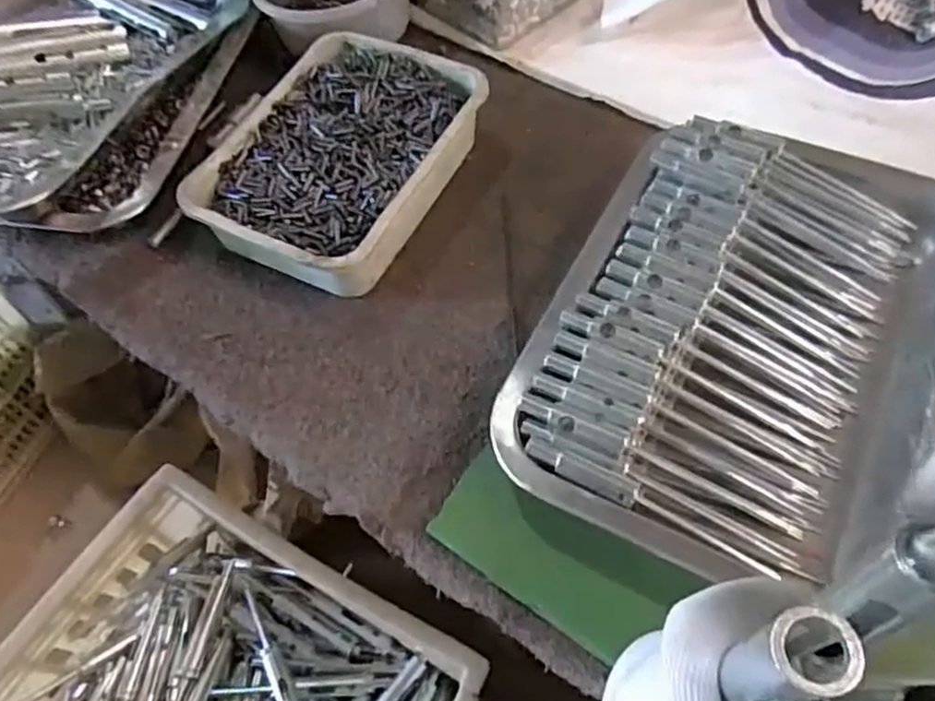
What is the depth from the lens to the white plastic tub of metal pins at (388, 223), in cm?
42.9
